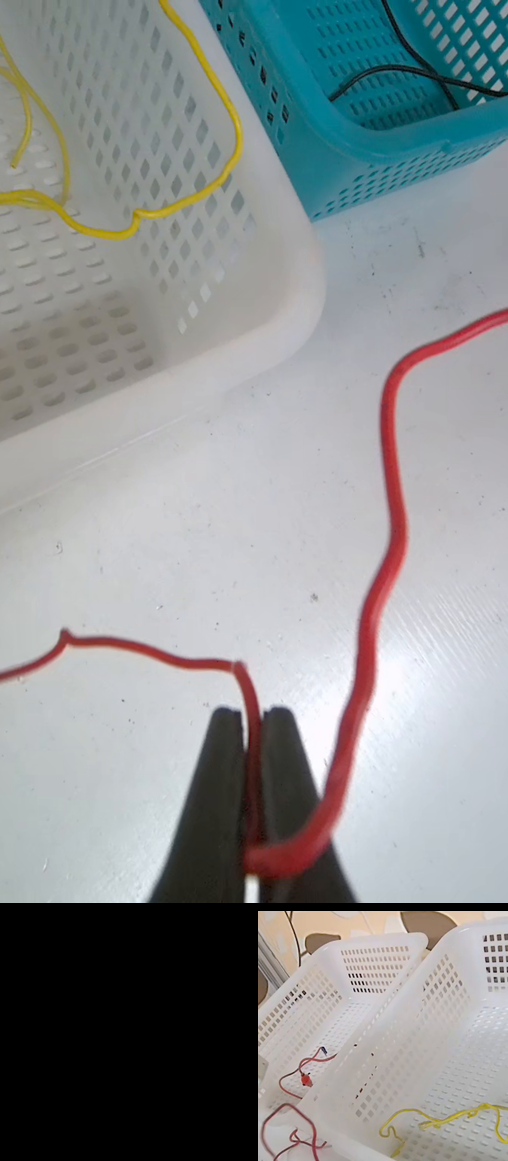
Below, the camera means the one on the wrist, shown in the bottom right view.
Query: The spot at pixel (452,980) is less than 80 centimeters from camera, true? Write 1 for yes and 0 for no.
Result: 1
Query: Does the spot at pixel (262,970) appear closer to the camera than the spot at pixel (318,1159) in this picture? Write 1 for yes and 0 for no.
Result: 0
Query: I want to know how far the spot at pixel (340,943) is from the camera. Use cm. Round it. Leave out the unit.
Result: 67
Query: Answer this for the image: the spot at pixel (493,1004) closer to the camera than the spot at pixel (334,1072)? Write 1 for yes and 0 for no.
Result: 0
